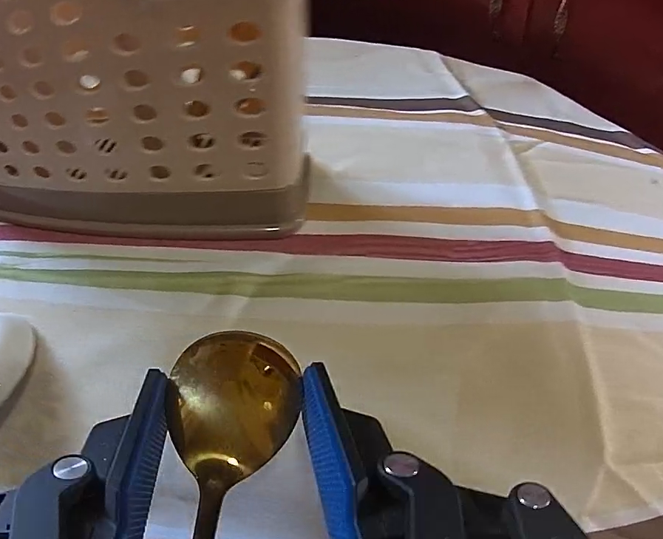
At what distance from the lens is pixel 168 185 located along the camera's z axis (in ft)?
0.559

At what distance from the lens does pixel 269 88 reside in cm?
14.2

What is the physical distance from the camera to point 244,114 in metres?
0.149

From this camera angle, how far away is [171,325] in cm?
15.9

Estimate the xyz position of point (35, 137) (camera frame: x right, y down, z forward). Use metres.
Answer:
(-0.117, -0.055, 0.148)

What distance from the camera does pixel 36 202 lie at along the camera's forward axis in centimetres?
17.8

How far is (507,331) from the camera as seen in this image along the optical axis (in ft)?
0.556

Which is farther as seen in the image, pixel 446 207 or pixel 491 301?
pixel 446 207

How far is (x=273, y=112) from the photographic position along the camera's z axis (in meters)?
0.150

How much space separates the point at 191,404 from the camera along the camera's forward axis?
4.36 inches

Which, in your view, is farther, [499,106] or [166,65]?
[499,106]

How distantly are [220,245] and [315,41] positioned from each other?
0.272 meters

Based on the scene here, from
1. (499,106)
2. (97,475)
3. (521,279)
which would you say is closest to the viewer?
(97,475)

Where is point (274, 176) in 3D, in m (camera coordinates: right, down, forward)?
(-0.021, -0.036, 0.172)

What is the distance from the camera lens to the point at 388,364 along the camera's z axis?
0.517 feet

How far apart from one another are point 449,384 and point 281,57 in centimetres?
12.4

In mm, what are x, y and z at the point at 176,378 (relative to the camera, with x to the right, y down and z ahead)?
(-41, 30, 116)

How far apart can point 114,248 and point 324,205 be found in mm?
97

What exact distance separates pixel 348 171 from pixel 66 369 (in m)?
0.159

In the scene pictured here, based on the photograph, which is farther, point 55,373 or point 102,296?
point 102,296

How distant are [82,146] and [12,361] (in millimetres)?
88

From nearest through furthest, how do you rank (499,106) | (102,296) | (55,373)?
(55,373)
(102,296)
(499,106)

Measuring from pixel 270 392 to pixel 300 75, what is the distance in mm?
105
